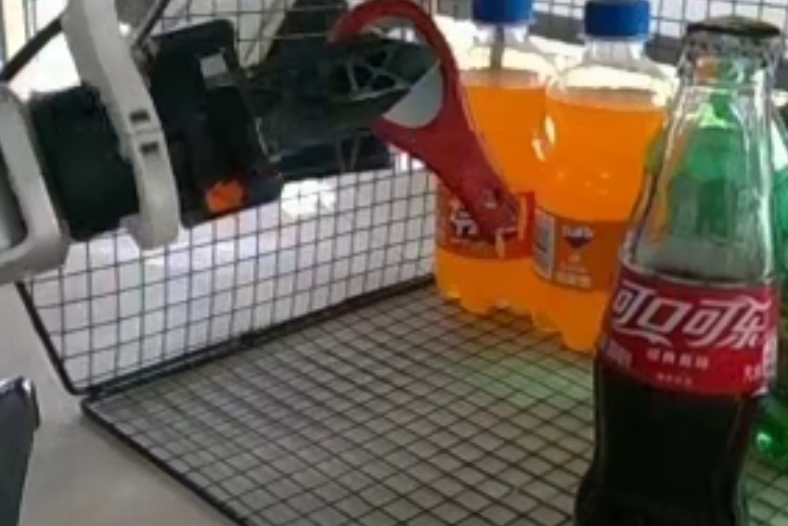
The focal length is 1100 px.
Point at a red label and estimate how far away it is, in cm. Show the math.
Position in the image: (675, 335)
Edge pixels: (608, 322), (774, 345)
Span in the image = sqrt((774 - 608)^2 + (345 - 322)^2) = 168 px
True span ≈ 4.8 cm
Distance from the camera = focal length * true span / span in the image = 1100 * 4.8 / 168 = 31.4 cm
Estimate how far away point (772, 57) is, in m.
0.31
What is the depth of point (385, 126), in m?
0.39
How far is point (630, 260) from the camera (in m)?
0.33
